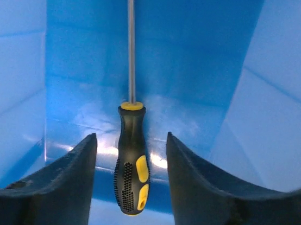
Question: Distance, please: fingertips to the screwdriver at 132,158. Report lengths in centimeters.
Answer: 1.3 cm

